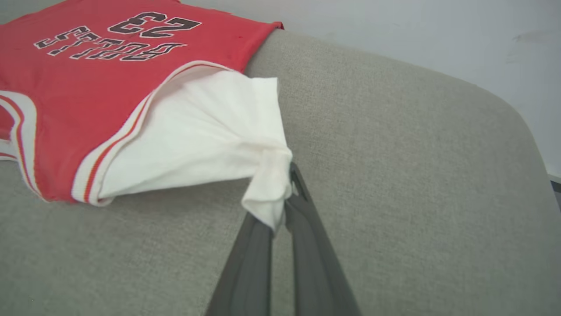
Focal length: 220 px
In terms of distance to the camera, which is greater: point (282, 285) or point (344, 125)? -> Point (344, 125).
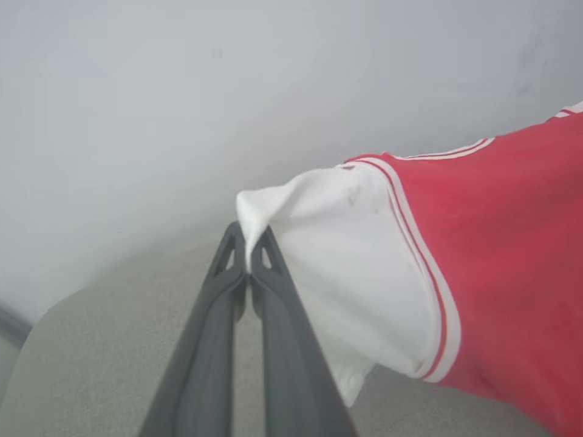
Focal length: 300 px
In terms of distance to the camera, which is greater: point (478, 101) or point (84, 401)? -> Point (478, 101).
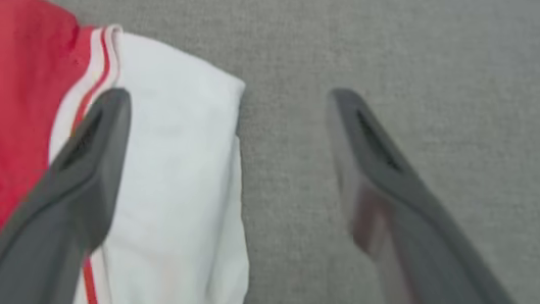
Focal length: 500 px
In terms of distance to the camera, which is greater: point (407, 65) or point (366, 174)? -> Point (407, 65).
